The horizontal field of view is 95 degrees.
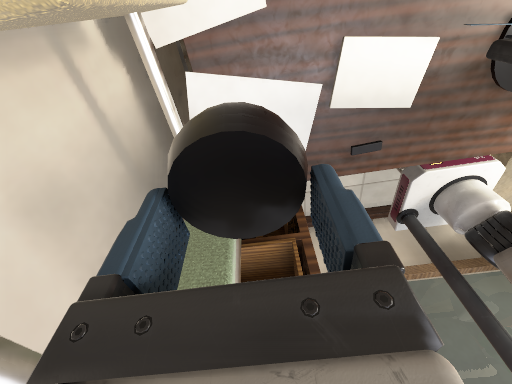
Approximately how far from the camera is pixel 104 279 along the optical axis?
8.0 centimetres

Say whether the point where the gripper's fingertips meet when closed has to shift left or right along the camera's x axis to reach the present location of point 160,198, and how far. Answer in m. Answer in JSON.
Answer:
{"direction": "left", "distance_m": 0.040}

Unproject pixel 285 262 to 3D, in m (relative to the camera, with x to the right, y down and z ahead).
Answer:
(0.098, 0.235, 0.780)

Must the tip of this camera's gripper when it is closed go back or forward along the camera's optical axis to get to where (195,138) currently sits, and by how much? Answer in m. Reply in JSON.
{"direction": "back", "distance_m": 0.036}

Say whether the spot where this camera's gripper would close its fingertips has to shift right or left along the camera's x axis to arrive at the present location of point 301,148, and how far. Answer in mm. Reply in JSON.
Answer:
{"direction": "right", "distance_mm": 28}

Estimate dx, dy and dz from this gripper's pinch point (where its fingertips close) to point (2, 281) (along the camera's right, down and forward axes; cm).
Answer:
(-31.0, 10.6, 16.1)

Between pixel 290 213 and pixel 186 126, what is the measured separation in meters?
0.066

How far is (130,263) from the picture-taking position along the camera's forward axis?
0.283ft

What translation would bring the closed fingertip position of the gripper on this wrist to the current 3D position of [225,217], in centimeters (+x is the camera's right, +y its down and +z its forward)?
(-0.9, 0.7, -0.9)

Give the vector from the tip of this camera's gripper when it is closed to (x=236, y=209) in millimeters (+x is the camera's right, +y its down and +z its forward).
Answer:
(-3, 3, -12)

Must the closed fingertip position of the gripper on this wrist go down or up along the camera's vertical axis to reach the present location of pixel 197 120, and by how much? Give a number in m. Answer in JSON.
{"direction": "up", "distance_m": 0.037}

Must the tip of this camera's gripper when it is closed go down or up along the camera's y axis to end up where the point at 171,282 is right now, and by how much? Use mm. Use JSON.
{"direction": "down", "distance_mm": 37}

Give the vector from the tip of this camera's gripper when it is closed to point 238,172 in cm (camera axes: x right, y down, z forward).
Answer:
(-0.1, -1.5, -2.6)

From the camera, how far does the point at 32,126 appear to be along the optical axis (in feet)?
1.176

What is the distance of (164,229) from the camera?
11.3 centimetres

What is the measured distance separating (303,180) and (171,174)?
60 millimetres

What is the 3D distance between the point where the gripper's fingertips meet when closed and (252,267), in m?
0.705

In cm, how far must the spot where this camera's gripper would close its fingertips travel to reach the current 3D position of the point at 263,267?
70.8

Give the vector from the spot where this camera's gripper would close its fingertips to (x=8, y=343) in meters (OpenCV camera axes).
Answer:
(-0.133, 0.079, 0.001)

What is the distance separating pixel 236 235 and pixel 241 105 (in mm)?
69
